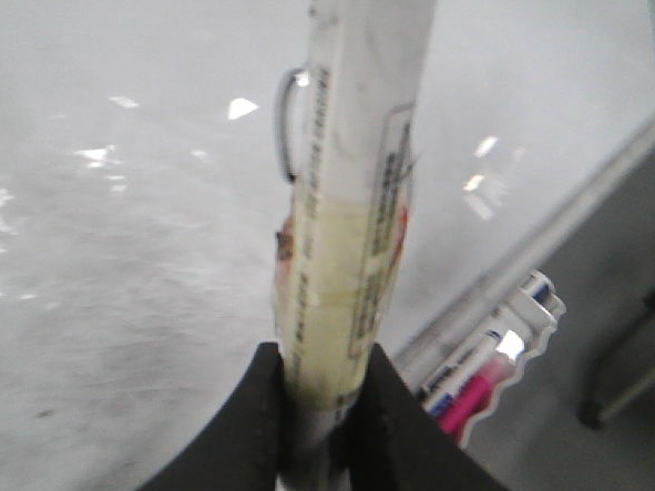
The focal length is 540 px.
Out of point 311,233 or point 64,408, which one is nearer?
point 311,233

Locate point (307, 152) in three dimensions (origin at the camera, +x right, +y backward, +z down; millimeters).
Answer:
(-3, -79, -14)

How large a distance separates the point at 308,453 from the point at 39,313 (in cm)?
8.8

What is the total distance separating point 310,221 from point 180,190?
0.098 meters

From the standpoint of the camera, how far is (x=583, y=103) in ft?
1.171

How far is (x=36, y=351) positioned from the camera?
0.147 m

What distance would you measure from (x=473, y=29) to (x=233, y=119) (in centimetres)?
15.0

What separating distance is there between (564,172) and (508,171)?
0.067m

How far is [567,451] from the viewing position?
129.2cm

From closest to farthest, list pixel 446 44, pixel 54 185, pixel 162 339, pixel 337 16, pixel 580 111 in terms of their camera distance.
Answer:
pixel 337 16, pixel 54 185, pixel 162 339, pixel 446 44, pixel 580 111

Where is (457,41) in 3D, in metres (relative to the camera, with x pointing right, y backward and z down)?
(0.062, -0.260, -0.097)

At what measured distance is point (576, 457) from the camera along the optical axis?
4.241ft

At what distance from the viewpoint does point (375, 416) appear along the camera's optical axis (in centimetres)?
8.6

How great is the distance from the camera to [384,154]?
7.7 cm

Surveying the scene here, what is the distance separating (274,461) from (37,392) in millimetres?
98

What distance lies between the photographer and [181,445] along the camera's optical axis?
177 millimetres

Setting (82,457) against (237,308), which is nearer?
(82,457)

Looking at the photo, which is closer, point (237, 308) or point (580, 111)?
point (237, 308)

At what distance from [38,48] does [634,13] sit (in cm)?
42.3

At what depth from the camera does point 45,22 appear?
0.142 meters

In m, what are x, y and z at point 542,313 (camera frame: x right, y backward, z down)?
(0.196, -0.505, 0.061)

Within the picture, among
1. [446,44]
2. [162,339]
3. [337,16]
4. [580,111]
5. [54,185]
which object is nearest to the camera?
[337,16]

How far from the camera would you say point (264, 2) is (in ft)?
0.612
